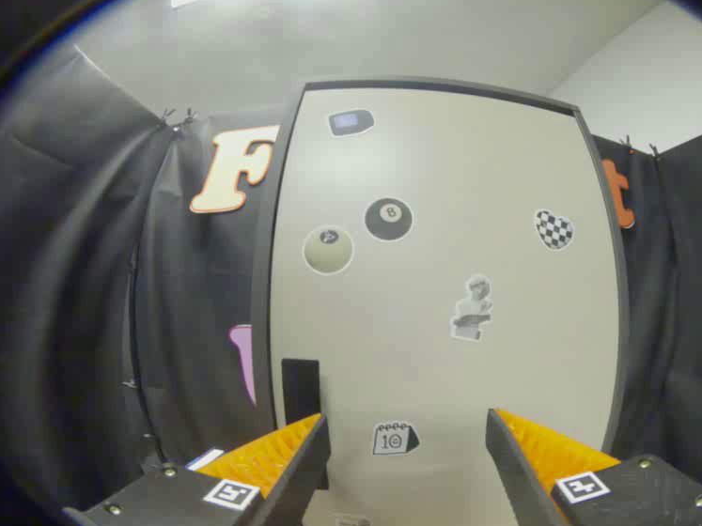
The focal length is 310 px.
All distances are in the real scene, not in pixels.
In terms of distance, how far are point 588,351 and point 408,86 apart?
388 millimetres

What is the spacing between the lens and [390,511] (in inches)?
7.59

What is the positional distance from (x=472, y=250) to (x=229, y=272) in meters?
0.653

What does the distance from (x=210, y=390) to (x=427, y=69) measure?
6.729 feet

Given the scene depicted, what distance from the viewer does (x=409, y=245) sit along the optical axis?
0.254 m

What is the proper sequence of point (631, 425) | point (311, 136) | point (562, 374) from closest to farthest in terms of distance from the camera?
point (562, 374)
point (311, 136)
point (631, 425)

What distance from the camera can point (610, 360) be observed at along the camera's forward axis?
0.660ft

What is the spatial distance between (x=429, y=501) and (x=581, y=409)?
17.6cm

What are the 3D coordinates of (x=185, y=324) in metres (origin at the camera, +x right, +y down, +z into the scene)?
(-0.449, 0.169, 0.726)

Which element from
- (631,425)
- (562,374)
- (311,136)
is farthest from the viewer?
(631,425)

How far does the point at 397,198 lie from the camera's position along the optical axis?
0.268 m

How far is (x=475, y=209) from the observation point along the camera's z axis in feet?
0.843

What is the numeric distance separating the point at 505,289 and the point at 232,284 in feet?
2.182

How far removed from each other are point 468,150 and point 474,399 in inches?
10.59

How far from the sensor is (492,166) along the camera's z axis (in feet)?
0.880

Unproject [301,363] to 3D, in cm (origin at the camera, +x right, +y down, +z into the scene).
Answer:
(-4.2, 8.9, 23.0)

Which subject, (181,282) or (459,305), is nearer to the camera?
(459,305)

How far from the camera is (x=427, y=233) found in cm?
25.5

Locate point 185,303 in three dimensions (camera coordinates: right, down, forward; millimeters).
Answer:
(-452, 109, 742)

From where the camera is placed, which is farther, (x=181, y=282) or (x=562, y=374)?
(x=181, y=282)

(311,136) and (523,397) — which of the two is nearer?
(523,397)

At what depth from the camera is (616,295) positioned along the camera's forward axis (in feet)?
0.712

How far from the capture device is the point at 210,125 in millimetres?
944
